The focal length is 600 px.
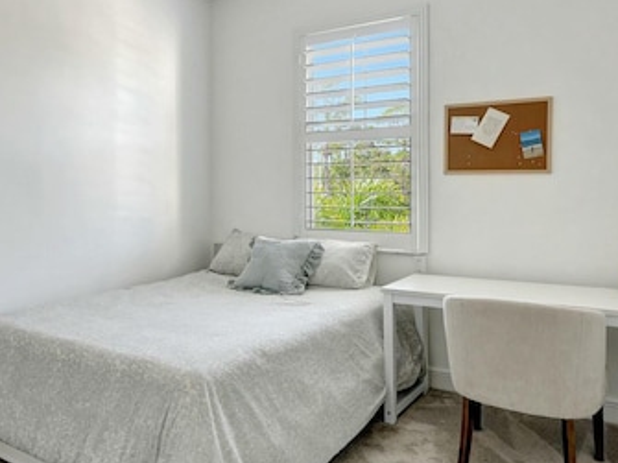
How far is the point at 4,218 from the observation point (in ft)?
9.00

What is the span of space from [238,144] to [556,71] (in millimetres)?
1941

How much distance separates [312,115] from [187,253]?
1.25 metres

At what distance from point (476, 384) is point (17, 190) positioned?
88.8 inches

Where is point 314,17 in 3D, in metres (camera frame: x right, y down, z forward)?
(0.02, -1.35, 3.73)

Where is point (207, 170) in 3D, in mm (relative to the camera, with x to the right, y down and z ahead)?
(-728, -433, 4162)

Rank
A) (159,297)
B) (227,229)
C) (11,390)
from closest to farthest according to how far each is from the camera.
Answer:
(11,390) < (159,297) < (227,229)

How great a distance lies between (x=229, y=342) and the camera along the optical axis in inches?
88.3

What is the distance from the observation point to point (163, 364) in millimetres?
1977

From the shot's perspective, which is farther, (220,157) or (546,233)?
(220,157)

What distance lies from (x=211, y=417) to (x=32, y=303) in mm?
1552

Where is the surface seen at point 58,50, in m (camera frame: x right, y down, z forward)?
(-1.33, -0.96, 2.96)

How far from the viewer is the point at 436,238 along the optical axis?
348cm

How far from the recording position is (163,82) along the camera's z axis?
3721 mm

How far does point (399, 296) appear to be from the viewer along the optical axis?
296 cm

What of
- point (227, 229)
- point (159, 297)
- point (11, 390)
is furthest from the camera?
point (227, 229)

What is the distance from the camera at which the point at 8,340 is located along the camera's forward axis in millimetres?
2356

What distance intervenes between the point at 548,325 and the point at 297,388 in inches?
36.5

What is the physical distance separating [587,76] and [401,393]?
1.81 meters

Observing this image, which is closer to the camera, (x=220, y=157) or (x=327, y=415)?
(x=327, y=415)

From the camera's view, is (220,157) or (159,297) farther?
(220,157)

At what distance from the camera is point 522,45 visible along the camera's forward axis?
3.19 metres

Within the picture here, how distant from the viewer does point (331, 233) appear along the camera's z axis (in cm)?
378
